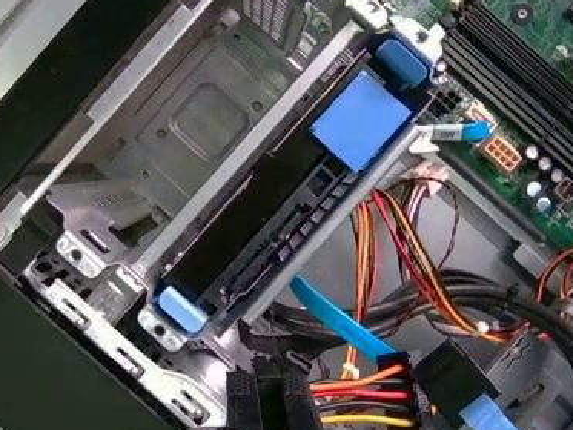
**For the log: distance between pixel (546, 260) and the disk at (280, 198)? (in cm) Answer in JSON.**
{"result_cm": 21.3}

**Guess how far pixel (76, 421) is from the lens. (in cm) Answer in JSON.**
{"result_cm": 18.2}

**What's the depth to the disk at (280, 198)? (in cm) Answer in JSON.**
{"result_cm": 19.8}

**By what amount is pixel (151, 168) deeper than pixel (71, 111)? (in cm) Answer in JSON.**
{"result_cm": 17.0}

**Judging from the image, how far is pixel (195, 263) from pixel (76, 421)? (in cm) Answer in JSON.**
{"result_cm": 5.9}

**Could you work out the distance between pixel (162, 82) and pixel (308, 400)? (in cm) Answer in JSON.**
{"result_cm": 24.2}

**Need the camera-distance difference: pixel (546, 260) minus pixel (308, 400). (in cm) Answer in JSON.**
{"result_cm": 21.4}

**Estimate depth: pixel (162, 82). (in cm) Answer in JSON.**
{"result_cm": 33.7}

